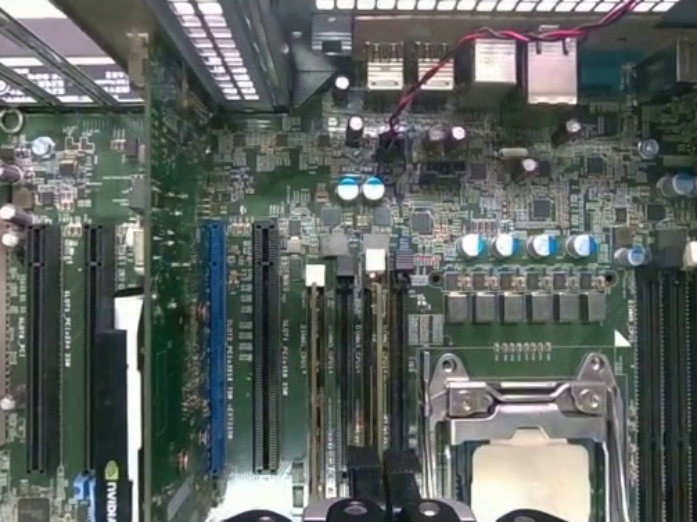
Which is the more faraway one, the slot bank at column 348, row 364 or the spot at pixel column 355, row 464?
The slot bank at column 348, row 364
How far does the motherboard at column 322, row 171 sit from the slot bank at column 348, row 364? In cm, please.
Around 7.3 centimeters
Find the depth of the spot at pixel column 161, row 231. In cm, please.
Around 14.0 centimeters
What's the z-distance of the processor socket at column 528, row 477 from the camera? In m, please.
Around 0.198 meters
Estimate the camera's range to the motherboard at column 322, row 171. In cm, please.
Around 20.6 centimeters
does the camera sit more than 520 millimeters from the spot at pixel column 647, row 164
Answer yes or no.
No
